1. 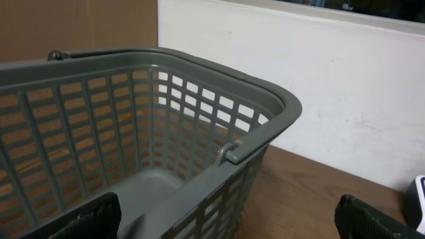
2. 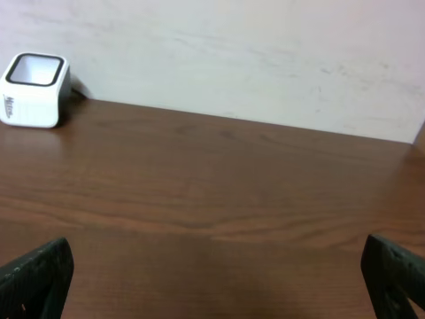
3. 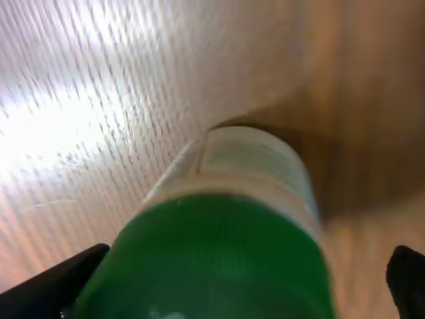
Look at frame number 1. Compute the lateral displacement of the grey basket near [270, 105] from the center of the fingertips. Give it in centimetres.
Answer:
5.6 right
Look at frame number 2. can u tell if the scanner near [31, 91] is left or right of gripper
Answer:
left
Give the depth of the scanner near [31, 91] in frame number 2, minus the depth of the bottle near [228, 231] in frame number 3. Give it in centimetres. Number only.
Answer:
35.0
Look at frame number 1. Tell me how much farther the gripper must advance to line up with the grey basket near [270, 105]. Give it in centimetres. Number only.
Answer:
19.6
